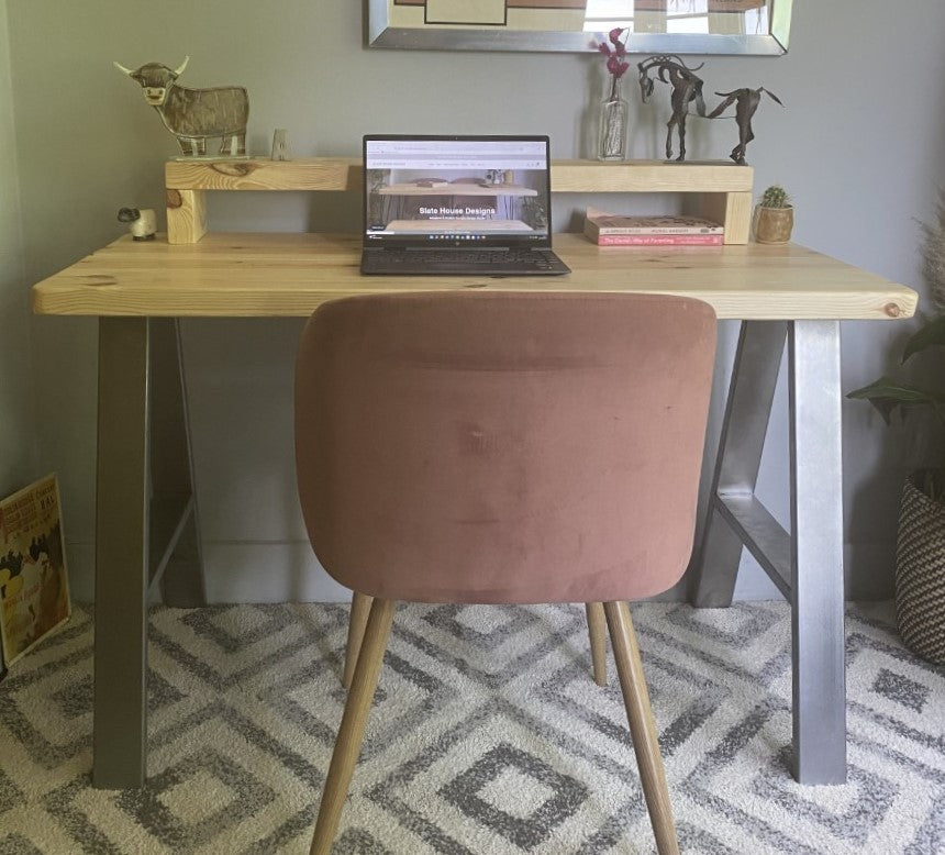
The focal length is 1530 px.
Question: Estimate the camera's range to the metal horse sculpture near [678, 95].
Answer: ~262.5 centimeters

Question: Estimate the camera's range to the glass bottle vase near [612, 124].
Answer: ~265.6 centimeters

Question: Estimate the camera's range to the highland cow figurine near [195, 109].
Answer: ~253.6 centimeters

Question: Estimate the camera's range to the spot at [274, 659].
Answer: ~273.4 centimeters

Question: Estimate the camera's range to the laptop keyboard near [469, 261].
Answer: ~241.2 centimeters

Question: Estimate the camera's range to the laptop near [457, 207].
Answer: ~253.6 centimeters

